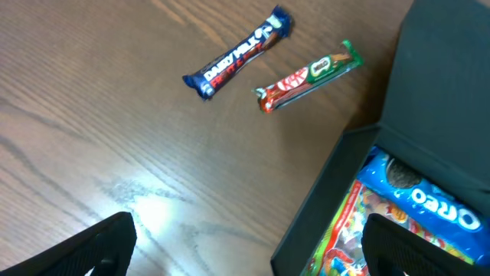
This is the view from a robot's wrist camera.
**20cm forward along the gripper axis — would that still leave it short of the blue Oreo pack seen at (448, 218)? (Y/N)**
N

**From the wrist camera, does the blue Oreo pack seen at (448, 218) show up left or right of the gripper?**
Right

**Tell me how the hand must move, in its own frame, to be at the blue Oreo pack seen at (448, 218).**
21.4cm right, 11.9cm down, 12.7cm forward

